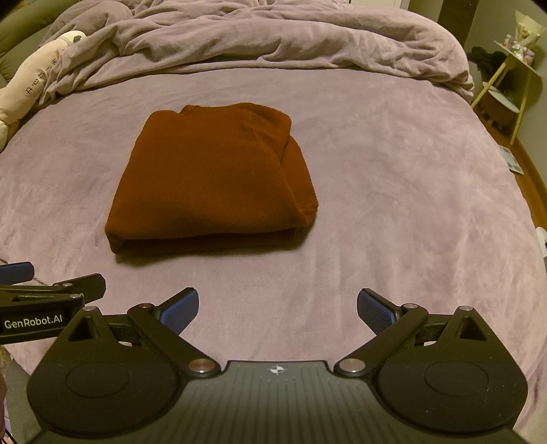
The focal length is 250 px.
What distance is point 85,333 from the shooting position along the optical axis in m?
0.065

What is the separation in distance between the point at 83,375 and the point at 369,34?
2.538 ft

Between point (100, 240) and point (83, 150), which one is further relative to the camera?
point (83, 150)

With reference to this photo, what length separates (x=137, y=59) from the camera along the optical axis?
509 mm

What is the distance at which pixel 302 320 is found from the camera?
232mm

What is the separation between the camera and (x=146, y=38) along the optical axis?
47.4 centimetres

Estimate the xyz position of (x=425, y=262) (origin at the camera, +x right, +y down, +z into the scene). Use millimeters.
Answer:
(172, 36, 259)

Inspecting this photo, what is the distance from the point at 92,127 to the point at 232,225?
1.496 ft

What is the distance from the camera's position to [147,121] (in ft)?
1.171

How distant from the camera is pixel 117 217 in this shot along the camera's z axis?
23.3 centimetres

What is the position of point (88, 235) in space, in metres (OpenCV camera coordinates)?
(-0.256, 0.006, 0.277)

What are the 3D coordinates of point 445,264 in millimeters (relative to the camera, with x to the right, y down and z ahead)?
(203, 40, 257)

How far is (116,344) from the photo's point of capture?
0.057 meters

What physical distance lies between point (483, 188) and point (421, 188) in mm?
153

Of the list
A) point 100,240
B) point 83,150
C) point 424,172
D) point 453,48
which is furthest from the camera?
point 453,48

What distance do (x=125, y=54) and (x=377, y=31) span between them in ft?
2.388

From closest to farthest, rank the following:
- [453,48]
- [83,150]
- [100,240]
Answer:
[100,240] → [83,150] → [453,48]

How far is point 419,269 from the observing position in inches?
10.04

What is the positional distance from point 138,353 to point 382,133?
44.3cm

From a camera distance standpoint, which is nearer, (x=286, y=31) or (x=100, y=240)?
(x=100, y=240)

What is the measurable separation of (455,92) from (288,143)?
2.073ft

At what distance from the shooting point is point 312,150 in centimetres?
36.0

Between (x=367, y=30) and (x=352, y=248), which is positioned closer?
(x=352, y=248)
